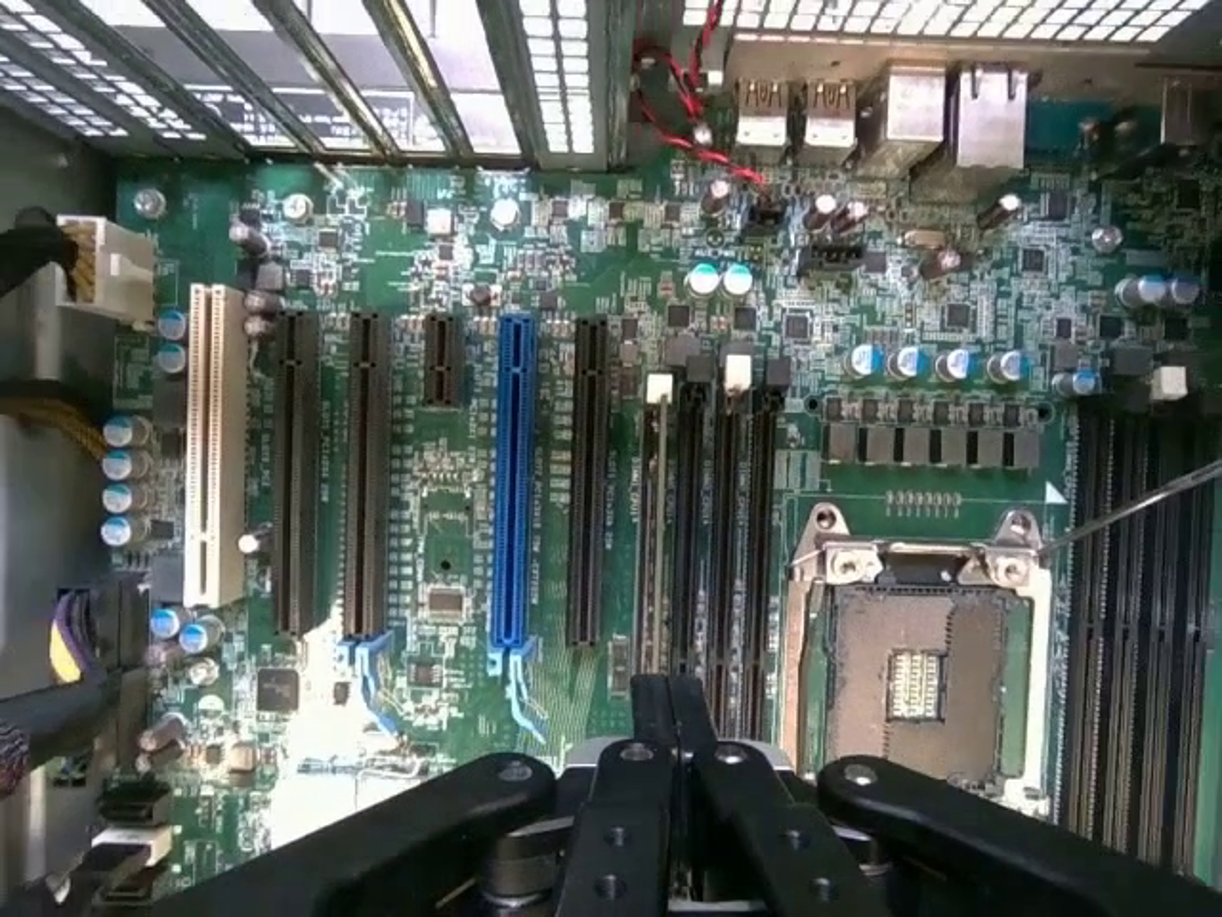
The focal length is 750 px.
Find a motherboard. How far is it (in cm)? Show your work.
Position in the image: (493, 444)
Edges: (107, 527), (1075, 472)
Apparent span = sqrt((1075 - 107)^2 + (527 - 472)^2) = 970 px
Real span ≈ 27.2 cm
Distance = focal length * real span / apparent span = 750 * 27.2 / 970 = 21.0 cm
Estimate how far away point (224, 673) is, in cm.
21.4
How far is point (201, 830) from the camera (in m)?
0.215
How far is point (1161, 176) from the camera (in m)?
0.212
